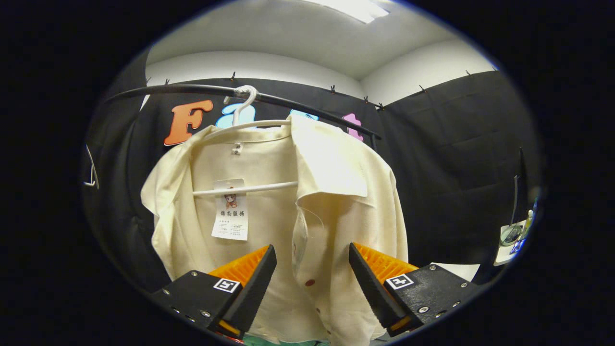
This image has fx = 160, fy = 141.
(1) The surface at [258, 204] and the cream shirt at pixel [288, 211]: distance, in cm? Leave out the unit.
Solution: 4.5
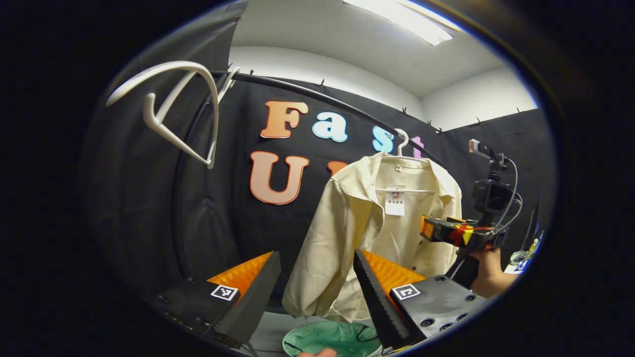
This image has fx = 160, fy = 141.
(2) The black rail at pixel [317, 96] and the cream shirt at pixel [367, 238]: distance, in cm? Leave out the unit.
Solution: 36.5
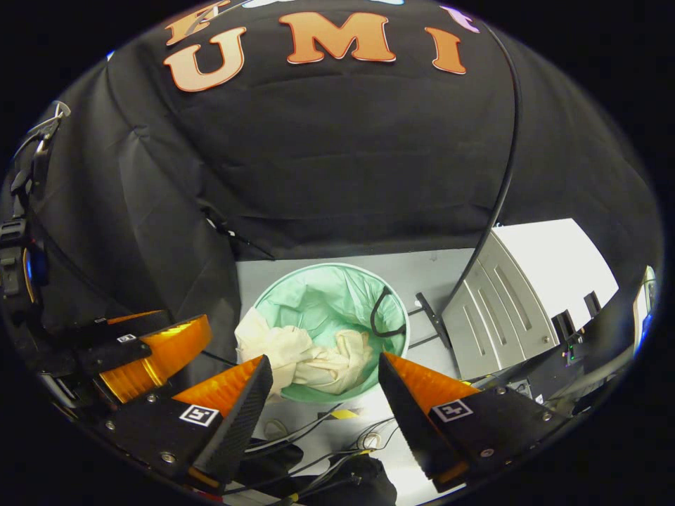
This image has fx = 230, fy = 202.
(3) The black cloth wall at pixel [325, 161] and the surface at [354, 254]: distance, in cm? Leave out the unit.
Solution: 49.1
